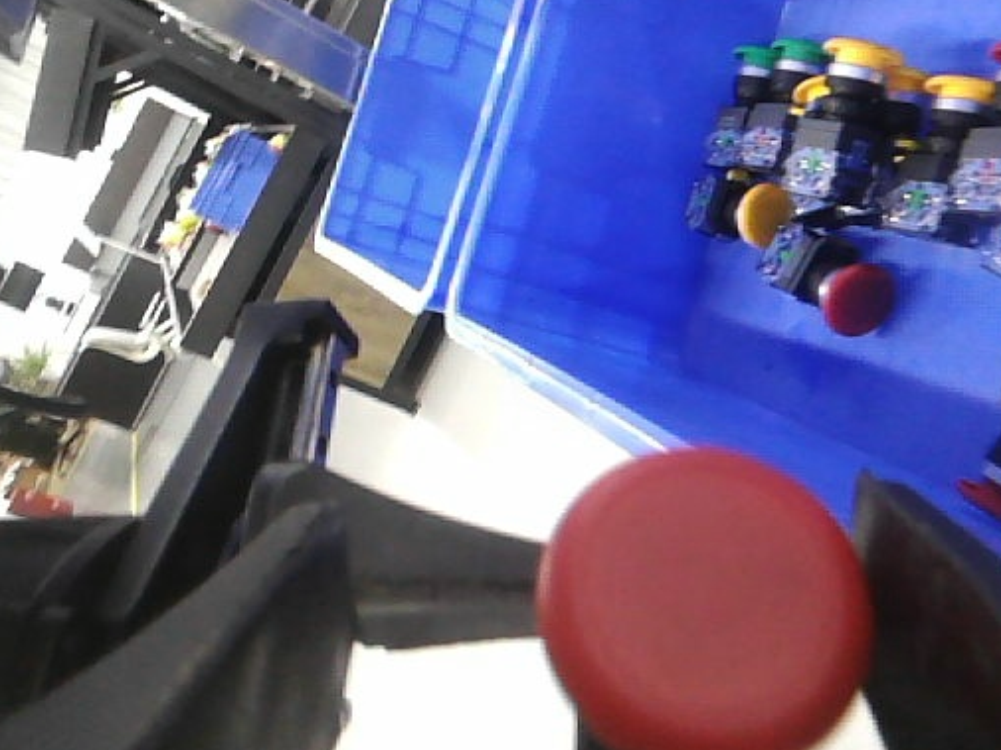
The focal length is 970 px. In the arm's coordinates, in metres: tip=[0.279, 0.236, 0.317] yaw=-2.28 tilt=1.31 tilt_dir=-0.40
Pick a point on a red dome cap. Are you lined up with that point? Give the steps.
Red dome cap: at (703, 606)
Spot straight below the gripper: (602, 565)
Offset right in the image ≈ 0.009 m
Offset up in the image ≈ -0.008 m
Image right, in the arm's axes = (cos(yaw), sin(yaw)) = (cos(-2.28), sin(-2.28)) = (-0.651, -0.759)
Image up, in the arm's axes = (-sin(yaw), cos(yaw)) = (0.759, -0.651)
Move = offset right * image right + offset up * image up = 0.009 * (-0.651, -0.759) + (-0.008) * (0.759, -0.651) = (-0.012, -0.002) m
New position = tip + move = (0.279, 0.236) + (-0.012, -0.002) = (0.267, 0.234) m
Distance to move = sqrt((-0.012)^2 + (-0.002)^2) = 0.012 m
Lined up (within 0.02 m)? 0.012 < 0.02, so yes
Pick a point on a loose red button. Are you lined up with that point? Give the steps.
Loose red button: at (859, 297)
Spot straight below the gripper: (602, 565)
Offset right in the image ≈ -0.090 m, after correcting for the viewing angle (in raw pixels, the point is right of the landing spot)
Offset up in the image ≈ 0.286 m
Image right, in the arm's axes = (cos(yaw), sin(yaw)) = (cos(-2.28), sin(-2.28)) = (-0.651, -0.759)
Image up, in the arm's axes = (-sin(yaw), cos(yaw)) = (0.759, -0.651)
Move = offset right * image right + offset up * image up = -0.090 * (-0.651, -0.759) + 0.286 * (0.759, -0.651) = (0.276, -0.118) m
New position = tip + move = (0.279, 0.236) + (0.276, -0.118) = (0.555, 0.118) m
Distance to move = sqrt(0.276^2 + (-0.118)^2) = 0.300 m
Lined up (within 0.02 m)? 0.300 >= 0.02, so no
